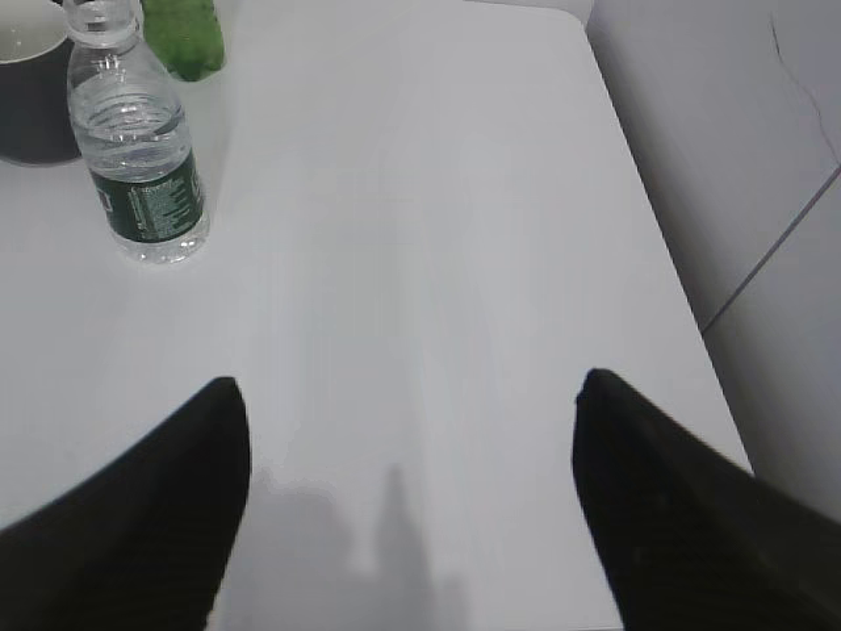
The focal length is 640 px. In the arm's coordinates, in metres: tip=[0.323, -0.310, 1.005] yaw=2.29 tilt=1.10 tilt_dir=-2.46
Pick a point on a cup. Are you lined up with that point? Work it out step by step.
Cup: at (36, 134)
Going straight down, the gripper lands: below the image
Offset right in the image ≈ -0.231 m
Offset up in the image ≈ 0.301 m
Image right, in the arm's axes = (cos(yaw), sin(yaw)) = (cos(2.29), sin(2.29)) = (-0.659, 0.752)
Image up, in the arm's axes = (-sin(yaw), cos(yaw)) = (-0.752, -0.659)
Move = offset right * image right + offset up * image up = -0.231 * (-0.659, 0.752) + 0.301 * (-0.752, -0.659) = (-0.074, -0.372) m
Goal = tip + move = (0.323, -0.310) + (-0.074, -0.372) = (0.249, -0.682) m
Length of the move = sqrt((-0.074)^2 + (-0.372)^2) = 0.379 m
Lined up (within 0.02 m)? 0.379 >= 0.02, so no
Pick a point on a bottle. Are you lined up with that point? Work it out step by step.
Bottle: at (126, 112)
Going straight down, the gripper lands: below the image
Offset right in the image ≈ -0.136 m
Offset up in the image ≈ 0.230 m
Image right, in the arm's axes = (cos(yaw), sin(yaw)) = (cos(2.29), sin(2.29)) = (-0.659, 0.752)
Image up, in the arm's axes = (-sin(yaw), cos(yaw)) = (-0.752, -0.659)
Move = offset right * image right + offset up * image up = -0.136 * (-0.659, 0.752) + 0.230 * (-0.752, -0.659) = (-0.083, -0.254) m
Goal = tip + move = (0.323, -0.310) + (-0.083, -0.254) = (0.240, -0.564) m
Length of the move = sqrt((-0.083)^2 + (-0.254)^2) = 0.267 m
Lined up (within 0.02 m)? 0.267 >= 0.02, so no
